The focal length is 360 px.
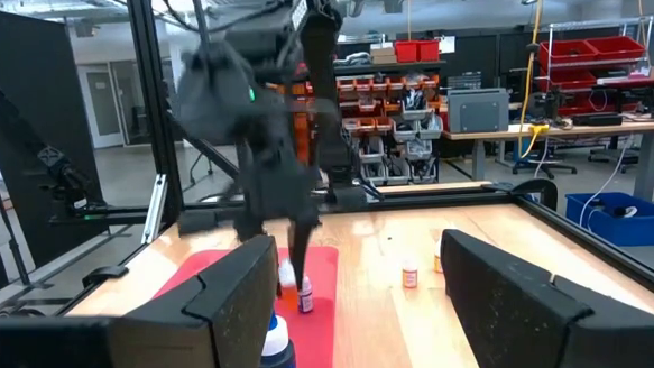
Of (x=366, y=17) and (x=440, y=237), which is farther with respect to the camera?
(x=366, y=17)

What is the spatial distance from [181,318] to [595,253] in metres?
0.637

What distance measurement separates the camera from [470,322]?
88mm

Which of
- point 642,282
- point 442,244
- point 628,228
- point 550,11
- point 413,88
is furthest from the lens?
point 550,11

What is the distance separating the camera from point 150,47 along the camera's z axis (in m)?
0.717

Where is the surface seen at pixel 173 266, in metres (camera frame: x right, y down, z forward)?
(-0.253, 0.135, 0.595)

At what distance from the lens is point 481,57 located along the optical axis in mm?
3867

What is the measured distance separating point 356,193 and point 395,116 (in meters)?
2.041

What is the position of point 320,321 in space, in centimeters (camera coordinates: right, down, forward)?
(-0.8, 15.5, 41.0)

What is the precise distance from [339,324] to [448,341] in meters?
0.114

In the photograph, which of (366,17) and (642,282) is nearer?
(642,282)

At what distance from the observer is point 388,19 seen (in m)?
4.189

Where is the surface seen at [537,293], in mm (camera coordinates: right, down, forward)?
(39, 20, 66)

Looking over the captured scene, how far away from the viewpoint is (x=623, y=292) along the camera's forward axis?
1.413 feet

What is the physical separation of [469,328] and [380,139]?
8.778ft

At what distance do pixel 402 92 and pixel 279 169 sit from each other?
247.6cm

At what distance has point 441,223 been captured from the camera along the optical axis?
0.678m

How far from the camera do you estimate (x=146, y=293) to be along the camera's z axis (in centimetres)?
51.5

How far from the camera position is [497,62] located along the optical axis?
3857mm

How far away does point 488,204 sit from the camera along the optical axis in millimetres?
769

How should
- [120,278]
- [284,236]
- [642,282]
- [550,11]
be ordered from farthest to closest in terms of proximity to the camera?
[550,11] > [284,236] > [120,278] > [642,282]

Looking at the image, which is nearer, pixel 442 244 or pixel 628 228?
pixel 442 244

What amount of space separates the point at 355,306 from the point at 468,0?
4667mm
